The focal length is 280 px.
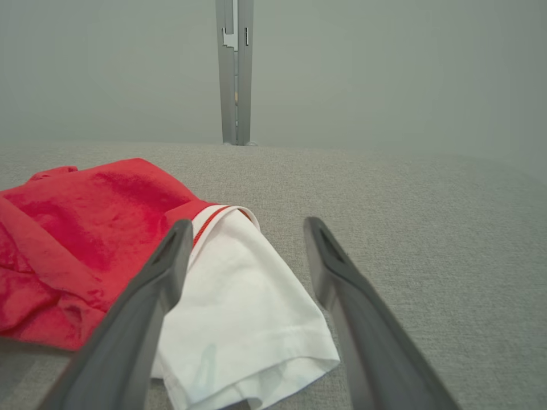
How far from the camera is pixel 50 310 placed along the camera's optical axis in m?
0.150

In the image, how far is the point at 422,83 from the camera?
68.2cm

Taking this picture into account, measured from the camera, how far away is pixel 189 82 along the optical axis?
2.149 feet

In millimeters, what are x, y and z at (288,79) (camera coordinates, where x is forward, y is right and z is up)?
(668, 33, 295)

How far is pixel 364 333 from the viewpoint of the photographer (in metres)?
0.068

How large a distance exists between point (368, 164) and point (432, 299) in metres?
0.219

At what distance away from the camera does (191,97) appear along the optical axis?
674 mm

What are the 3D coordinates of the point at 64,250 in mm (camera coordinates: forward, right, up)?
(153, -125, -27)

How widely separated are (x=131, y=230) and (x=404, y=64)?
0.693m

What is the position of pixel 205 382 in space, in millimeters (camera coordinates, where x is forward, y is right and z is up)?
(132, -32, -86)

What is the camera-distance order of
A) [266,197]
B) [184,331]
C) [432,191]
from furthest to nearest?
[432,191] > [266,197] > [184,331]

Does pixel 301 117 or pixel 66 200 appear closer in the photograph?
pixel 66 200

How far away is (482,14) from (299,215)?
65.6 cm

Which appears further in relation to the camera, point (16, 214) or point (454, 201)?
point (454, 201)

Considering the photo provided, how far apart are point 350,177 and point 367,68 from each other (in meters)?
0.427

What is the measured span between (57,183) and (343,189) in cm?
27.5

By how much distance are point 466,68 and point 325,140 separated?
33.6 centimetres

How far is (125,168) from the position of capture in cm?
19.9

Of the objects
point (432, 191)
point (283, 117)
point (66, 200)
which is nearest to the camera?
point (66, 200)

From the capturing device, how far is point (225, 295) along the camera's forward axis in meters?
0.165

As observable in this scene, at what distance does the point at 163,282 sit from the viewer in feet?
0.252

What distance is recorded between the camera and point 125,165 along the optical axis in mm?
200

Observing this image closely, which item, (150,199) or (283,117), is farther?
(283,117)
